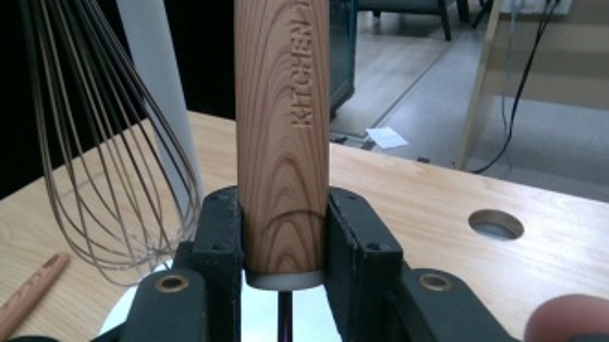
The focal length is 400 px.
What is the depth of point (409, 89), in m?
2.27
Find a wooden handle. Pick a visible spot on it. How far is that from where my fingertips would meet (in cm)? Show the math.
Where the fingertips would meet: at (290, 232), depth ≈ 11.2 cm
Wooden handle: at (282, 17), depth ≈ 8.9 cm
Forward = object depth - fingertip depth = 8.9 - 11.2 = -2.3 cm
Right of the fingertips ≈ -0.4 cm
Down from the fingertips ≈ -4.9 cm
Total distance = sqrt(forward^2 + right^2 + down^2) = sqrt((-2.3)^2 + (-0.4)^2 + (-4.9)^2) = 5.4 cm
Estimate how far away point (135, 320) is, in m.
0.06
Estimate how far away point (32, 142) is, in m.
1.18
